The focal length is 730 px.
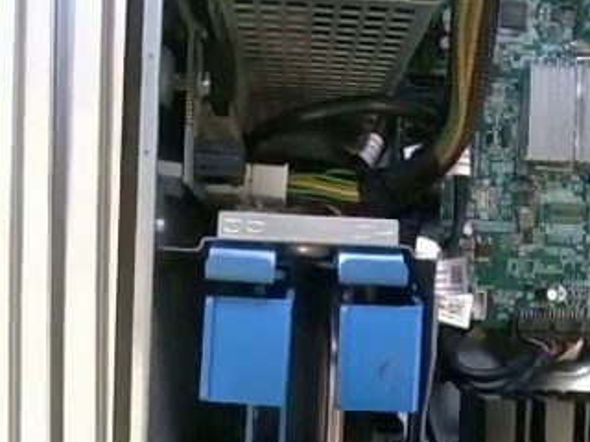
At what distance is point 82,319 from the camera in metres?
0.339

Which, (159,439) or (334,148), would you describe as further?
(334,148)

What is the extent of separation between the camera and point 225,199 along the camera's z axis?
219 mm

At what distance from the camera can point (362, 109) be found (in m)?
0.240

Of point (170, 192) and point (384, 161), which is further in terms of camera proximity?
point (384, 161)

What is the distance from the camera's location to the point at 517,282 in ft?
1.042

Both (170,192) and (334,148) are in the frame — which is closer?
(170,192)

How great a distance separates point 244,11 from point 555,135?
177mm

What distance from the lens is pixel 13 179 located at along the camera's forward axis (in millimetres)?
344

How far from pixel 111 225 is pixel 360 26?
189 mm

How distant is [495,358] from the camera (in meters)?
0.320

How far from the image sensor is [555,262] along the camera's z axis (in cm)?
31.8

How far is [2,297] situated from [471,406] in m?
0.219

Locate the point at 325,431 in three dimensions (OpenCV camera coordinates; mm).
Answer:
(8, 56, 187)

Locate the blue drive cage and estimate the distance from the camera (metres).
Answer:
(314, 341), 0.206 metres

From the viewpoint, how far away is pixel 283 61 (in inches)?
9.01

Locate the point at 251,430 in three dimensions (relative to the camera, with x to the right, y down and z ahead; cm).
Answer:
(-1.2, 5.9, 20.1)

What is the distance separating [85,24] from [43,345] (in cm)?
15.1
